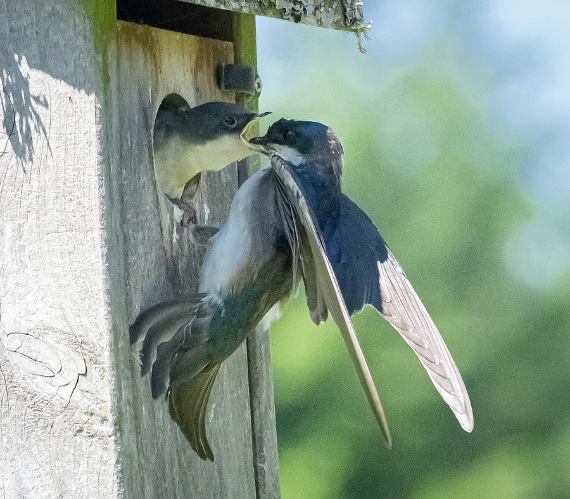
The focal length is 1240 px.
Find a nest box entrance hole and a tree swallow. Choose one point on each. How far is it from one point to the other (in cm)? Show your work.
Nest box entrance hole: at (173, 155), depth ≈ 49.3 cm
Tree swallow: at (272, 269), depth ≈ 44.9 cm
Difference across the image ≈ 6.0 cm
Depth difference = 49.3 - 44.9 = 4.4 cm
Straight-line distance = √(difference across the image² + depth difference²) = √(6.0² + 4.4²) = 7.4 cm
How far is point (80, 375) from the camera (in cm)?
42.7
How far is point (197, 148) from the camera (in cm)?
49.6
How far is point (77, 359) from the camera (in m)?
0.427
